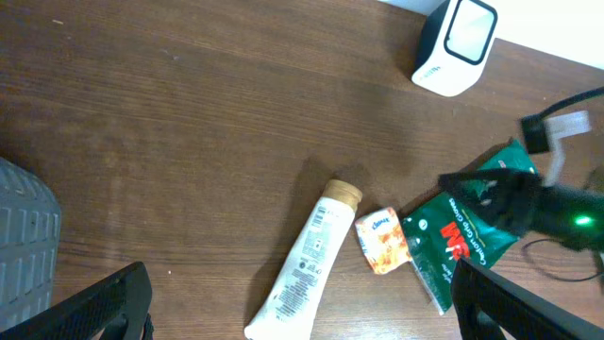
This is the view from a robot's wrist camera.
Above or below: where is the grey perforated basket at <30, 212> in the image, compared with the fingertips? In the image, the grey perforated basket at <30, 212> is above the fingertips.
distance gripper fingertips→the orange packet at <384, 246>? 12.8 inches.
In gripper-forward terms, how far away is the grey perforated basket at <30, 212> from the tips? Something like 4.6 inches.
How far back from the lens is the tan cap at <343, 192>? Depth: 14.5 inches.
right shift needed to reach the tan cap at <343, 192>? yes
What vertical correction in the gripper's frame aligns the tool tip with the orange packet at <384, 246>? The gripper should go 7.5 inches down.
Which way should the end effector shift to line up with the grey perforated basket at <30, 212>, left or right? Pretty sure it's left.
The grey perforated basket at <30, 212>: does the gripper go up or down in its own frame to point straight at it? It's down in the gripper's frame.
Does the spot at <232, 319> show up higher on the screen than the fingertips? No.
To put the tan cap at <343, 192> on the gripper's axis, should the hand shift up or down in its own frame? It's down.
